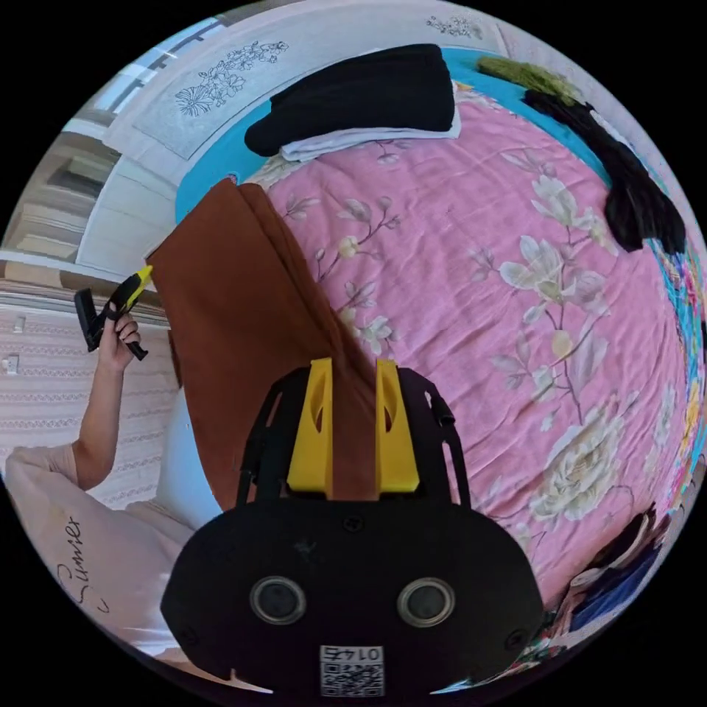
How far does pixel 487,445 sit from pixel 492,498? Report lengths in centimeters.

7.0cm

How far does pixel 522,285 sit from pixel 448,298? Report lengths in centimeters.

8.7cm

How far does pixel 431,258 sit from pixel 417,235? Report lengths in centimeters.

3.1cm

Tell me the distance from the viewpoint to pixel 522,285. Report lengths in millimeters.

164mm

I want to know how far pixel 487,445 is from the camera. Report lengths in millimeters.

179mm

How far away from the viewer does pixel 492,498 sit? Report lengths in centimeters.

17.1cm

